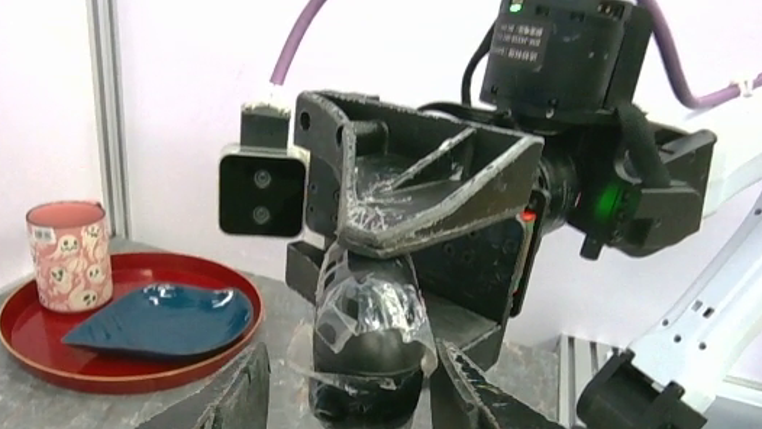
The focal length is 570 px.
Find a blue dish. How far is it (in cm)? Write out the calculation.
Pixel: (164, 321)
Edge pixels: (83, 321), (249, 321)
Apparent size = 249 - 83 = 166 px
Physical size: about 18.7 cm
Depth = focal length * physical size / apparent size = 570 * 18.7 / 166 = 64.2 cm
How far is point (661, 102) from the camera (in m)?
0.642
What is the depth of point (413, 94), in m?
0.723
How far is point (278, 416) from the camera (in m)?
0.586
